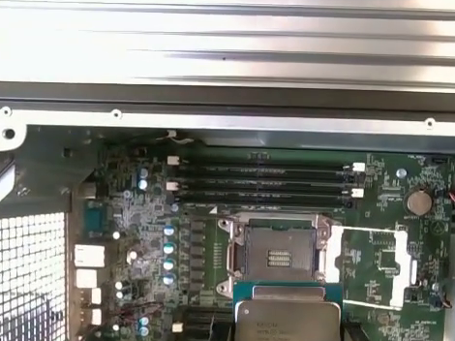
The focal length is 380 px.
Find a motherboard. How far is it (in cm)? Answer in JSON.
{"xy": [203, 219], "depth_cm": 32.2}
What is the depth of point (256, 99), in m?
0.166
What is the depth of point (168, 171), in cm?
30.6
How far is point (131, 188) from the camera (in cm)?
32.2
